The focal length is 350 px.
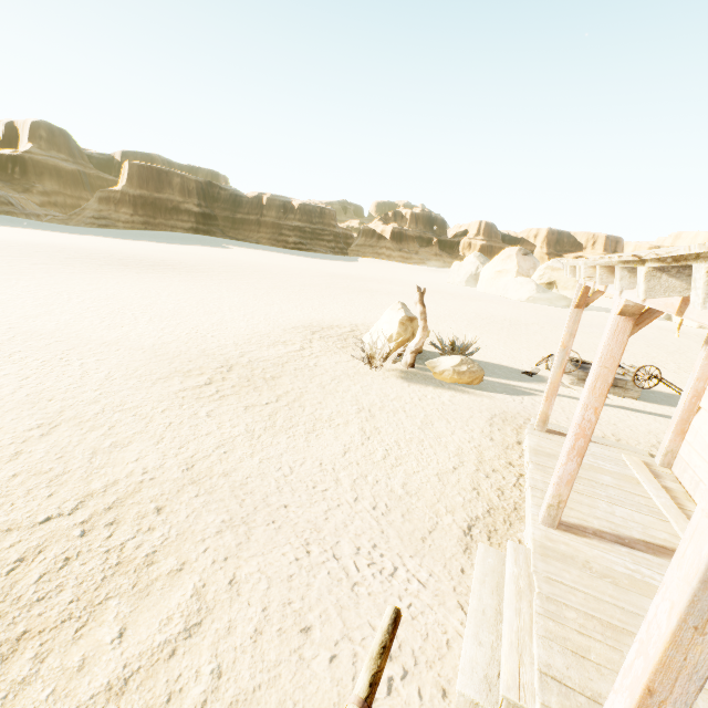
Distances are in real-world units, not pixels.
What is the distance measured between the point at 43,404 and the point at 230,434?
10.7 feet

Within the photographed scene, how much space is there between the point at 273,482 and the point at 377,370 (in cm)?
551

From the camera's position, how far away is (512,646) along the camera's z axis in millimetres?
2746

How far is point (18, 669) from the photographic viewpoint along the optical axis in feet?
8.27

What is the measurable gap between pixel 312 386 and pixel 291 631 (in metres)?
5.39

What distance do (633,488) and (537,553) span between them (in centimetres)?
246

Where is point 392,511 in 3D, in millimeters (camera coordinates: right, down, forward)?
(489, 2018, 4531)

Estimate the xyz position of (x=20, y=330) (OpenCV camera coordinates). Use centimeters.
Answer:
(-883, -63, 937)

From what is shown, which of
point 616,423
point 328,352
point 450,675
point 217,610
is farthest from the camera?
point 328,352

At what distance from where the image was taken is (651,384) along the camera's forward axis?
1191cm

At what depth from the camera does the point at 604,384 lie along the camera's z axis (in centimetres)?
346

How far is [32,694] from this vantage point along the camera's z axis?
2406 mm

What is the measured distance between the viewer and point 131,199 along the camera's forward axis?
76750mm

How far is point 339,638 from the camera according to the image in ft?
9.80

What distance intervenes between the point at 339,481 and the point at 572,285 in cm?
3978

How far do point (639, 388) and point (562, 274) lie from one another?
31.4m

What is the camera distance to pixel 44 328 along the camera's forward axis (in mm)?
9781

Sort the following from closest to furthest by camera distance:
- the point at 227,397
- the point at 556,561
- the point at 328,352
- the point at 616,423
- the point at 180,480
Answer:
the point at 556,561
the point at 180,480
the point at 227,397
the point at 616,423
the point at 328,352

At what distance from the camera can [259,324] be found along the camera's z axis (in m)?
13.2

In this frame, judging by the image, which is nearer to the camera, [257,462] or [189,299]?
[257,462]

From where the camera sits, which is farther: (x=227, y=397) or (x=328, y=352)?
(x=328, y=352)

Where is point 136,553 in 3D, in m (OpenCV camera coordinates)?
(-2.16, 1.98, 3.52)

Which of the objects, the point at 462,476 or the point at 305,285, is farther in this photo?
the point at 305,285
